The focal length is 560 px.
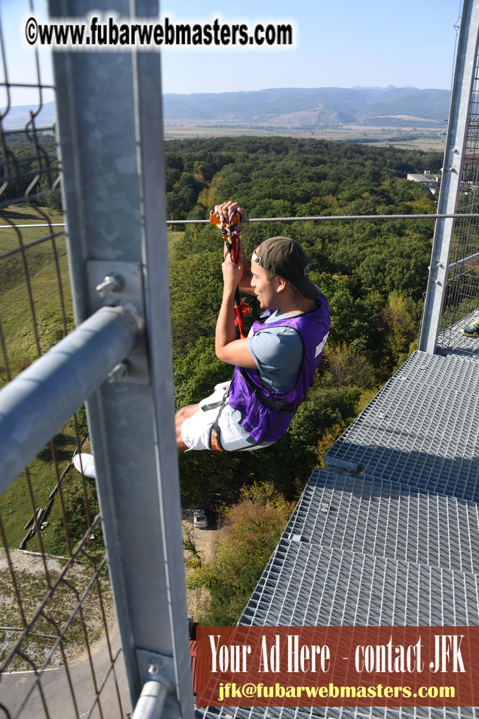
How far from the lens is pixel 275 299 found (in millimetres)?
3449

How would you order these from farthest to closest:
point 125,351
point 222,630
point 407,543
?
point 222,630, point 407,543, point 125,351

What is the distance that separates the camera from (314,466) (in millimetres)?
21078

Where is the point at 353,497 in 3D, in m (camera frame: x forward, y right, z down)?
(9.47, 1.95, 2.35)

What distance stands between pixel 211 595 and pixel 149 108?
53.8 feet

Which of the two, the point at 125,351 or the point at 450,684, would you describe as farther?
the point at 450,684

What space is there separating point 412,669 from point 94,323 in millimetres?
6466

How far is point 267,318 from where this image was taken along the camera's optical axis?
3826 millimetres

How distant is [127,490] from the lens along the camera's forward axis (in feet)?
4.94

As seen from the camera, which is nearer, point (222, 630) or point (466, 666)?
point (466, 666)

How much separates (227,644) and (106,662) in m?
11.4

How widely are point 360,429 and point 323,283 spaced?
70.2ft

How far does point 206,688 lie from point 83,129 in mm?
7002

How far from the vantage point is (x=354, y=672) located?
6.24 meters

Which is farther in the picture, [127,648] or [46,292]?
[46,292]

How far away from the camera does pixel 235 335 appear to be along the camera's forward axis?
3.62 metres

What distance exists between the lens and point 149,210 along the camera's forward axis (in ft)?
4.05

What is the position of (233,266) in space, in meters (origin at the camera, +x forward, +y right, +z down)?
(3.46, -0.03, -0.58)

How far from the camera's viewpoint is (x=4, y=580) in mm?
20547

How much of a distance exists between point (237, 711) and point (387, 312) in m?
27.6

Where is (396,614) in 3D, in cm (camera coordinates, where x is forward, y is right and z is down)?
(699, 198, 320)

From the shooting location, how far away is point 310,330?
10.9 ft

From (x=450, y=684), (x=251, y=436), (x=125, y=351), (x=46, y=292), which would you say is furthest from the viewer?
(x=46, y=292)
